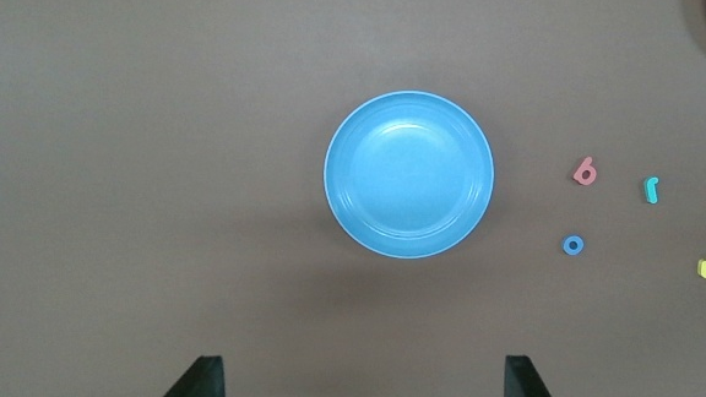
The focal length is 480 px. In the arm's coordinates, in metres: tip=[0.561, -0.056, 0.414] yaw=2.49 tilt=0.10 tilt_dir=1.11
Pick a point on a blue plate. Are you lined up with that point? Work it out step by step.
Blue plate: pixel (409, 159)
Where the gripper would land: (381, 176)
Offset right in the picture ~ 0.035 m
Offset up in the picture ~ 0.019 m
Picture right, in the arm's axes = (cos(yaw), sin(yaw)) = (cos(2.49), sin(2.49)) = (-0.795, 0.606)
Picture up, in the arm's axes = (-sin(yaw), cos(yaw)) = (-0.606, -0.795)
Move = offset right * picture right + offset up * picture up = 0.035 * (-0.795, 0.606) + 0.019 * (-0.606, -0.795) = (-0.039, 0.006) m
Goal = tip + move = (0.561, -0.056) + (-0.039, 0.006) = (0.522, -0.050) m
Distance to move = sqrt((-0.039)**2 + 0.006**2) = 0.039 m
Lined up (within 0.02 m)? 0.039 >= 0.02, so no
